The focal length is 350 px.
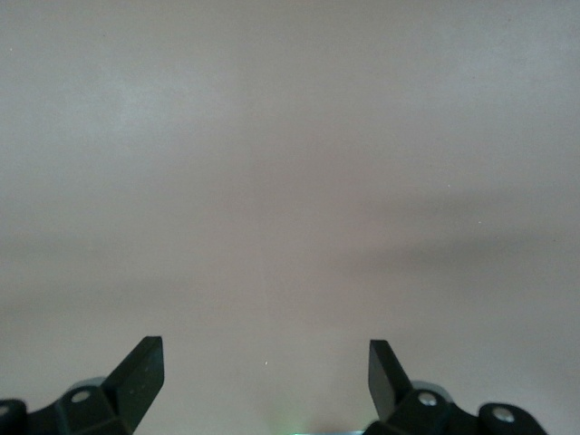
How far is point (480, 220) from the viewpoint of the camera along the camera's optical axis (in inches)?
21.74

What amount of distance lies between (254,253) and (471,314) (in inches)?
14.97

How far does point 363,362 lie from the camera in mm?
612

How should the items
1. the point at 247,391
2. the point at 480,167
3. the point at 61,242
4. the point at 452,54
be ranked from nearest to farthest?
1. the point at 452,54
2. the point at 480,167
3. the point at 61,242
4. the point at 247,391

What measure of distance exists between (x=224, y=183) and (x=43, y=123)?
0.29 meters

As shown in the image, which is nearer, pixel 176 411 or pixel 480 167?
pixel 480 167

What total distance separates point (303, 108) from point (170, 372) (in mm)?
508

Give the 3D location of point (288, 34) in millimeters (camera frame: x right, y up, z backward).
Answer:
(-5, 262, -496)

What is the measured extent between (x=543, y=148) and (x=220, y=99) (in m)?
0.49

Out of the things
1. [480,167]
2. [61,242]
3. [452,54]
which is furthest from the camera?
[61,242]

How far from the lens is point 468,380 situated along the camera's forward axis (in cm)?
61.7

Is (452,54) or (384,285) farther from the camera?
(384,285)

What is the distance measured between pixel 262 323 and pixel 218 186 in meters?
0.24

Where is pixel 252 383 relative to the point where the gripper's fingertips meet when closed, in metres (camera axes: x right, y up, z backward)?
(-0.061, -0.236, -0.462)

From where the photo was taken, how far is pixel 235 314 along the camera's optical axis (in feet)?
1.95

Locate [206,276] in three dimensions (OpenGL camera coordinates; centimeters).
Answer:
(-14.3, -9.6, -58.0)

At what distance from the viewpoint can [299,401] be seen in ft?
2.08

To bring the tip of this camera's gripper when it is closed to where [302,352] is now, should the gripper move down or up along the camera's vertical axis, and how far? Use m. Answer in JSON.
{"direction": "down", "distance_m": 0.174}

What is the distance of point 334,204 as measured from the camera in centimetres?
54.9

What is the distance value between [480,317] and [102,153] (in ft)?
2.20

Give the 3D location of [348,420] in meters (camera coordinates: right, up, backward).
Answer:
(0.103, -0.370, -0.641)

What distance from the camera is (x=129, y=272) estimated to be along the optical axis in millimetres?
580

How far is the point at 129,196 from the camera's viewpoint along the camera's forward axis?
1.809ft

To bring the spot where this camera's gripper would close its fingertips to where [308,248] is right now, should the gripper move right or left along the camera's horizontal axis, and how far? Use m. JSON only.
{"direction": "right", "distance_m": 0.037}

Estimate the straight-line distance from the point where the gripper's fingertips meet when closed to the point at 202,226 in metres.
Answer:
0.42

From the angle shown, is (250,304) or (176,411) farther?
(176,411)

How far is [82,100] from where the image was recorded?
1.704 ft
